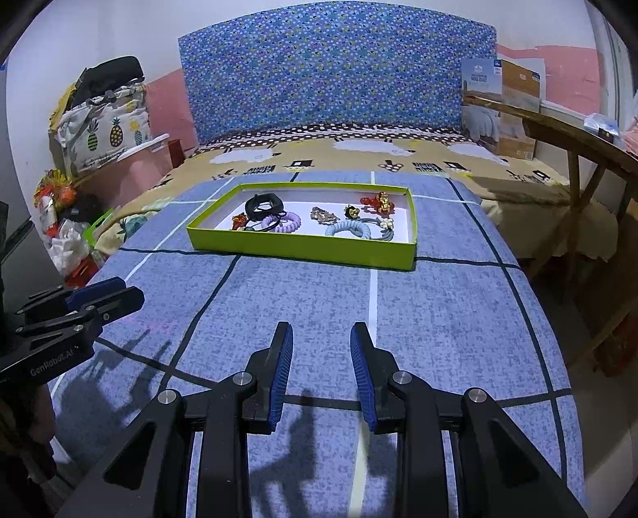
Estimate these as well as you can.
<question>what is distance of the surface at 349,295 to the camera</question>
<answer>228 mm</answer>
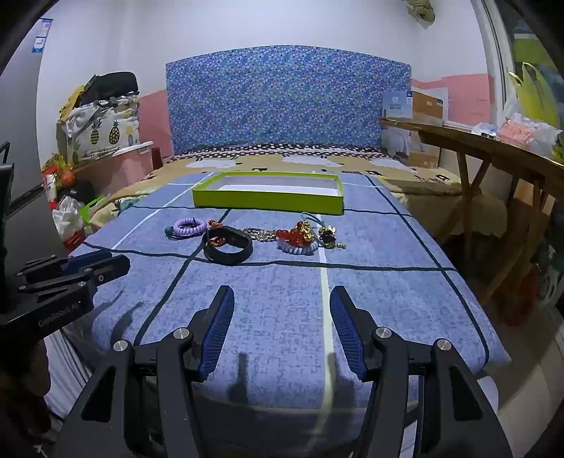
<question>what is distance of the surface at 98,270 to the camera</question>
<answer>126 mm</answer>
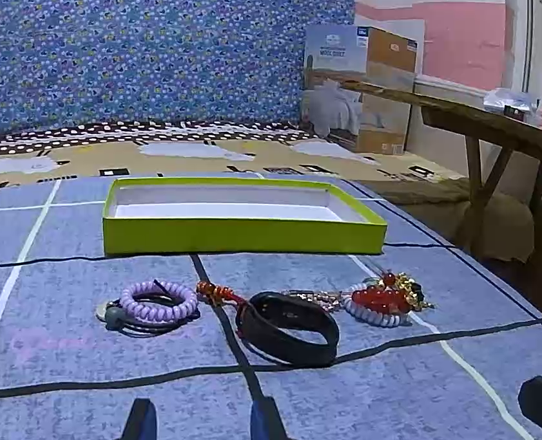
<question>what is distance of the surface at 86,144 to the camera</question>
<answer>1197 mm</answer>
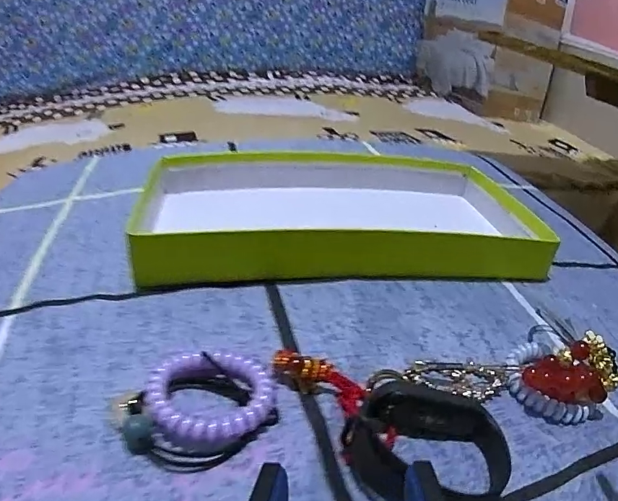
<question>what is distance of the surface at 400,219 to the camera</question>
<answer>347 mm</answer>
